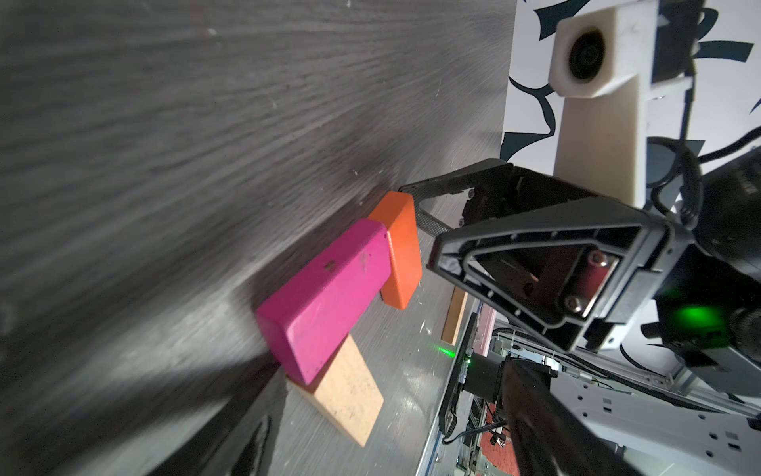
gripper line to the magenta block seen at (307, 316), vertical (wrist cam): 28 mm up
sideways offset of the tan block seen at (345, 394) from fingertips: 18 mm to the left
Vertical fingertip aim correction toward the orange block seen at (394, 210) (wrist cam): up
the orange block seen at (394, 210) offset from the fingertips along pointing direction: 53 mm
fingertip advance needed to reach the tan block seen at (345, 394): 8 mm
